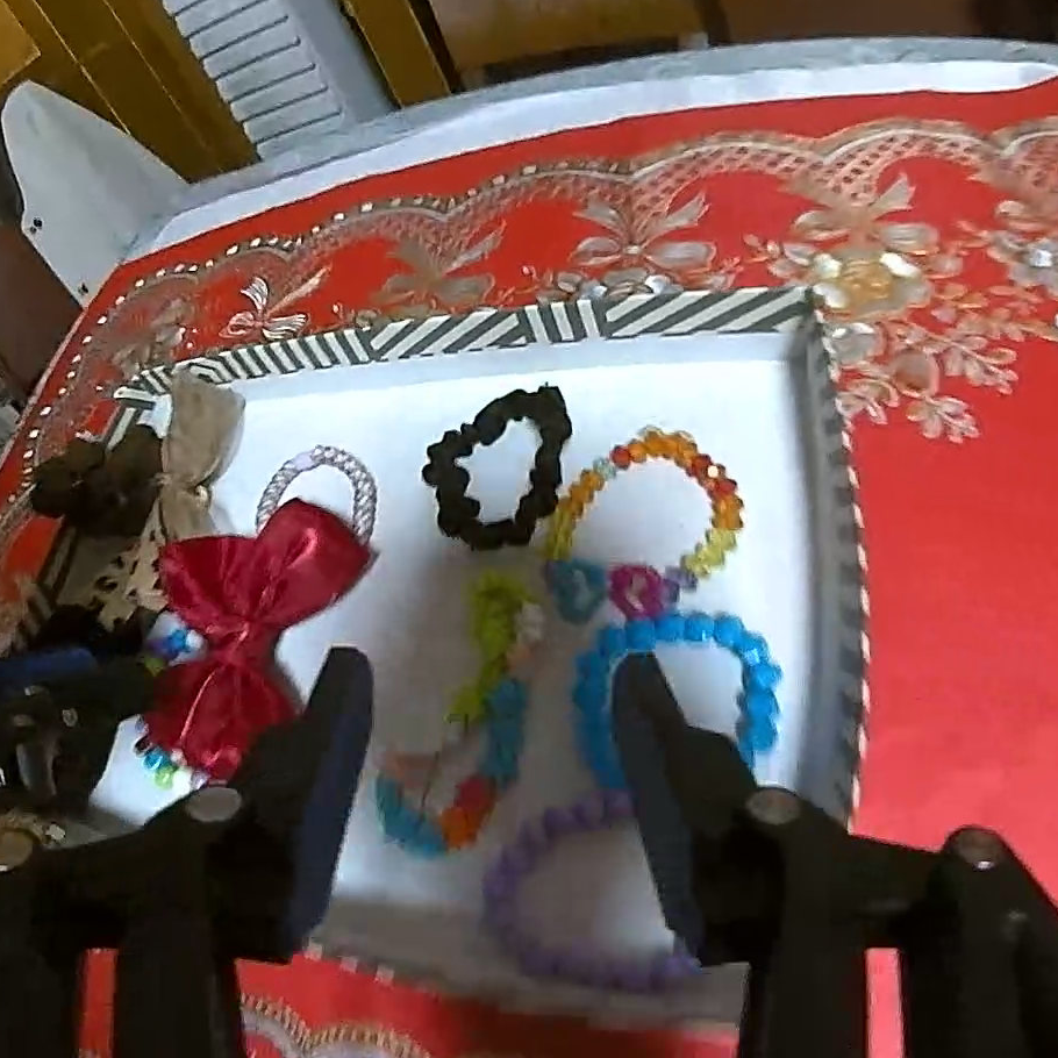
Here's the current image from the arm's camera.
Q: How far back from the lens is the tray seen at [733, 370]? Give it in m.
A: That's 0.259 meters.
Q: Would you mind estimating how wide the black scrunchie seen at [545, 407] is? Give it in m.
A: Just about 0.051 meters.
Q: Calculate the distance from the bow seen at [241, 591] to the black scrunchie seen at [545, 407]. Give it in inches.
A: Best guess: 5.2 inches.
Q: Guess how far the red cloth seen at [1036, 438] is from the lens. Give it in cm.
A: Depth: 20.0 centimeters.
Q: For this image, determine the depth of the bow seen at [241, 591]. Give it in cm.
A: Roughly 25.3 centimeters.
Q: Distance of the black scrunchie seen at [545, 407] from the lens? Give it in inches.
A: Close to 10.4 inches.
